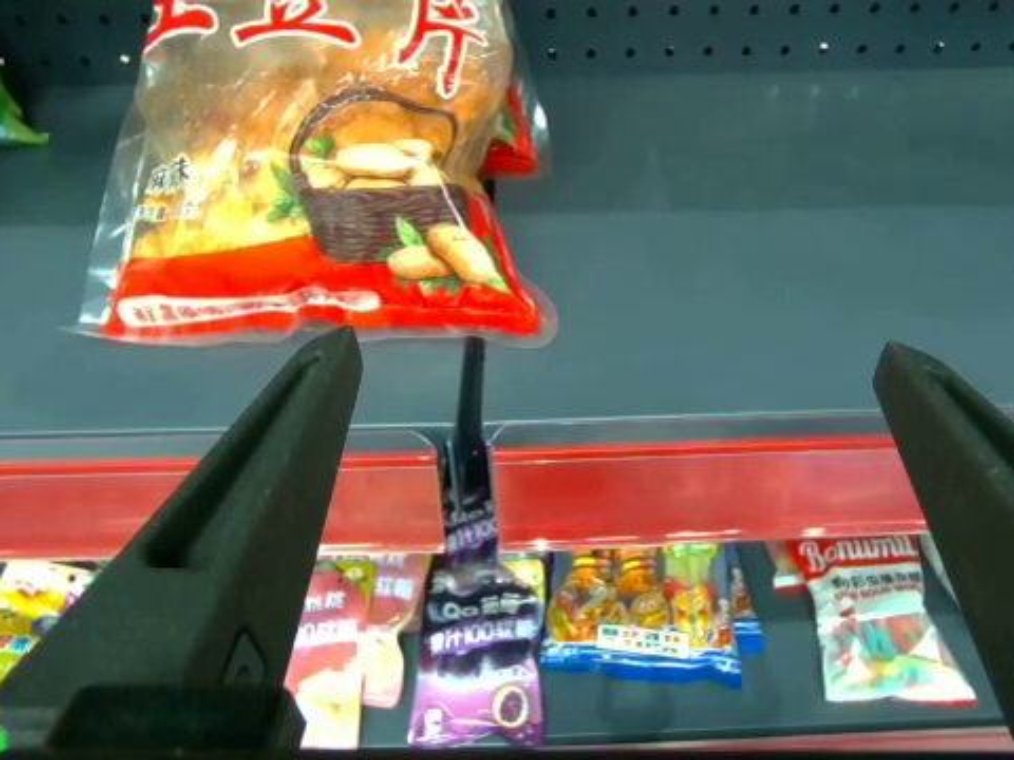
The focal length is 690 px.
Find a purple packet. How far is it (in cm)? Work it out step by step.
Pixel: (476, 697)
Edges: (421, 654), (535, 654)
Size in pixels = 535 - 421 = 114 px
Real size: about 10.2 cm
Distance from the camera = focal length * real size / size in pixels = 690 * 10.2 / 114 = 61.7 cm
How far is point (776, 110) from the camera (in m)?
0.40
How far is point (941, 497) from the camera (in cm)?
10.4
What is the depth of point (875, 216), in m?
0.33
